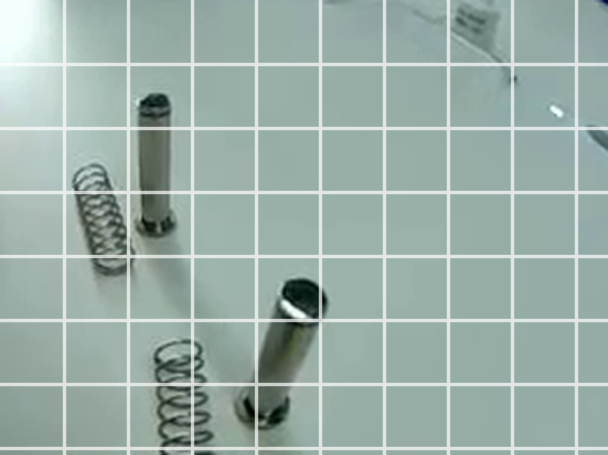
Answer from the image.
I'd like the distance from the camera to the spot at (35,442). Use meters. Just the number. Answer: 0.118
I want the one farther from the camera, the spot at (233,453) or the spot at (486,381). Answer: spot at (486,381)
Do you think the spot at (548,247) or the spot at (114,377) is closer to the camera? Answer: spot at (114,377)
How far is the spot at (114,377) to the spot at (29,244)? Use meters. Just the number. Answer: 0.070
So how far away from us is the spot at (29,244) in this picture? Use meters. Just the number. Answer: 0.169
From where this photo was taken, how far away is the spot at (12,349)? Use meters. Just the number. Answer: 0.137
